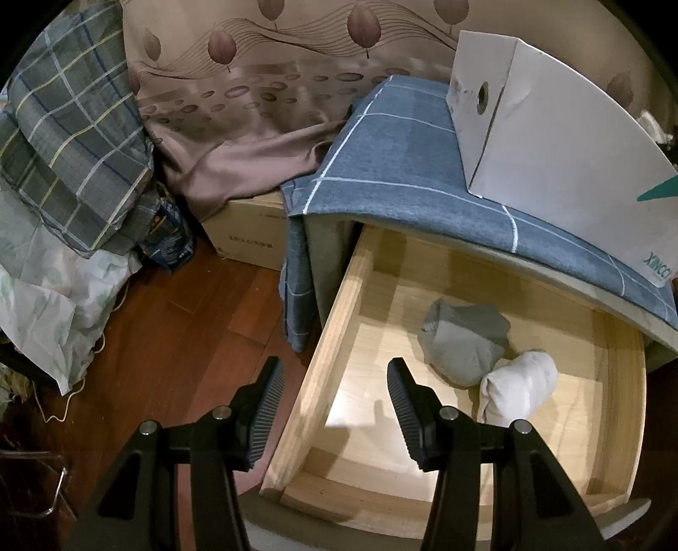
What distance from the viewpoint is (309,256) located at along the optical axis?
0.204m

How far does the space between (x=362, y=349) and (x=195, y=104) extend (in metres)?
0.595

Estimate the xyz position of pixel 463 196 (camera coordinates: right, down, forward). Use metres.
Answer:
(0.083, -0.062, 0.146)

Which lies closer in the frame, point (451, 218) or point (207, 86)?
point (451, 218)

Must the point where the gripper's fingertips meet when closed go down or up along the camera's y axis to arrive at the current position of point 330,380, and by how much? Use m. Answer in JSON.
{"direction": "down", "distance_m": 0.028}

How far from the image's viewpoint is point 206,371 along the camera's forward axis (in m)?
0.542

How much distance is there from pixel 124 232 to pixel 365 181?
63.0 cm

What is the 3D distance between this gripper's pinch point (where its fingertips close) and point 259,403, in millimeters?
55

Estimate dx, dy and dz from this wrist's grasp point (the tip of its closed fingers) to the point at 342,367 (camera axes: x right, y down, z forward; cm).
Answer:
(0.6, 3.1, 8.7)

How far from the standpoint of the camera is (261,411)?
80 mm

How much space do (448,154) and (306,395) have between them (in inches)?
8.30

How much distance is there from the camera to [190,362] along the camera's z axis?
1.817 feet

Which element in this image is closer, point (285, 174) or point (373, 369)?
point (373, 369)

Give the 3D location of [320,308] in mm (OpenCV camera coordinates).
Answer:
(-16, 19, 282)

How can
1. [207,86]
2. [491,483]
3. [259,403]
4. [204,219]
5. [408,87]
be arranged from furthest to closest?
1. [204,219]
2. [207,86]
3. [408,87]
4. [491,483]
5. [259,403]

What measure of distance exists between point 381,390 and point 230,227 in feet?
1.633

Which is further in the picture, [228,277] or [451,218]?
[228,277]

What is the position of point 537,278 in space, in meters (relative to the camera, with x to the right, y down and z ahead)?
(0.131, -0.009, 0.132)

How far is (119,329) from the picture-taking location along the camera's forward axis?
1.952 ft

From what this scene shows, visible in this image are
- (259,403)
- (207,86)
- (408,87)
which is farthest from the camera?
(207,86)

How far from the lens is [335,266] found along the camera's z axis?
8.83 inches

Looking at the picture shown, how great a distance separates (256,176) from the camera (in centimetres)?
47.1

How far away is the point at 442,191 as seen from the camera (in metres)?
0.147

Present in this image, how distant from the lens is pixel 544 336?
240mm

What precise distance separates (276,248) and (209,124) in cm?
35.0

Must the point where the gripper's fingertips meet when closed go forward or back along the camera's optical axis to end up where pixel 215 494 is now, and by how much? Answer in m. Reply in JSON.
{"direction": "back", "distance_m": 0.088}

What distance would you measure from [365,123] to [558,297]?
331 millimetres
